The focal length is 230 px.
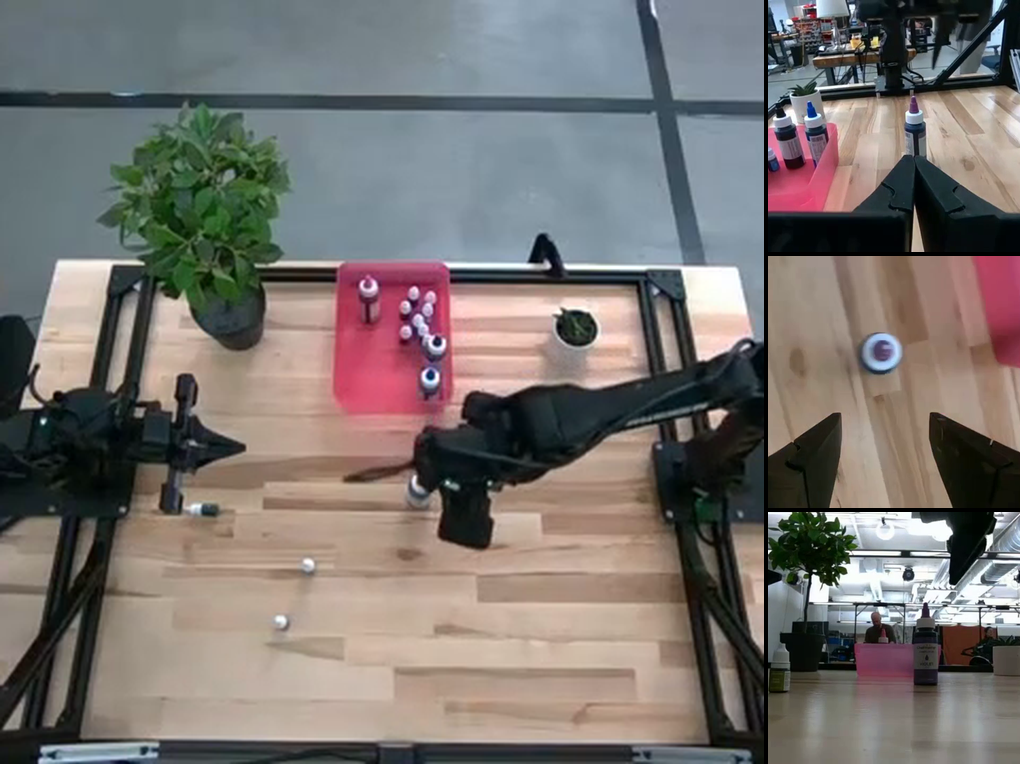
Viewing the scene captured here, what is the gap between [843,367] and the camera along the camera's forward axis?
256 mm

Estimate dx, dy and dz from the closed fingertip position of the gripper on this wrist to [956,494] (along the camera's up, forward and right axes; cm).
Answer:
(-2.2, -2.5, 2.5)

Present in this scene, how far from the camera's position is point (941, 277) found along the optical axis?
0.272 m

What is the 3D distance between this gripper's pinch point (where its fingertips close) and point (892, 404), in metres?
0.158

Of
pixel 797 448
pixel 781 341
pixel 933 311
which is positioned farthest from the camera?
pixel 933 311

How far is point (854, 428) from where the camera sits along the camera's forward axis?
26.0cm

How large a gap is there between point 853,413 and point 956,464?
189 millimetres

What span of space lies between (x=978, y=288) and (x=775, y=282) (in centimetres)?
23.4

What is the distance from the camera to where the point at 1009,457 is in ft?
0.222

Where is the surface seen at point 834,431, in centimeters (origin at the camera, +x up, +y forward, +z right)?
(-1.9, 8.5, -2.3)

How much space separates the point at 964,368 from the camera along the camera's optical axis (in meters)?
0.281

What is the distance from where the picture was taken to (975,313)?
281mm

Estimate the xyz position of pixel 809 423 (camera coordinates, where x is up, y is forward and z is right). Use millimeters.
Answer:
(-48, 251, -97)

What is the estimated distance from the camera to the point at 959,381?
0.280 meters

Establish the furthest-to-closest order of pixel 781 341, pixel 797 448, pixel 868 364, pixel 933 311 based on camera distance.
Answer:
pixel 933 311 > pixel 781 341 > pixel 868 364 > pixel 797 448

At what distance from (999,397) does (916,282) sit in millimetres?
169

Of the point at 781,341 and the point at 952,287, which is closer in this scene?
the point at 781,341

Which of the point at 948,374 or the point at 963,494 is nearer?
the point at 963,494

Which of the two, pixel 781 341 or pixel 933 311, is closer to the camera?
pixel 781 341

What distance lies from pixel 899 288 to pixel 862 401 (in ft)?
0.447

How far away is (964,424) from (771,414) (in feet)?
0.744

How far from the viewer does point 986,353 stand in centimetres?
28.4

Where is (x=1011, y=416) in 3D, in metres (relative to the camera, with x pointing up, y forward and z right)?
(-0.041, 0.291, 0.140)

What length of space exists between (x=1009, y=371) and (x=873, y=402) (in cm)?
16.7

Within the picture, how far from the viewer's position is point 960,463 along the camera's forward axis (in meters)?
0.080

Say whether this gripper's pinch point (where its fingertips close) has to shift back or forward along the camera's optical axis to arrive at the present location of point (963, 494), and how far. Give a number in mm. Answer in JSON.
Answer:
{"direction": "back", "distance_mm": 30}

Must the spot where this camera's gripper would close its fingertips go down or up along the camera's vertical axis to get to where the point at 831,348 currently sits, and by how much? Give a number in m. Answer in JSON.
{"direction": "up", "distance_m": 0.057}
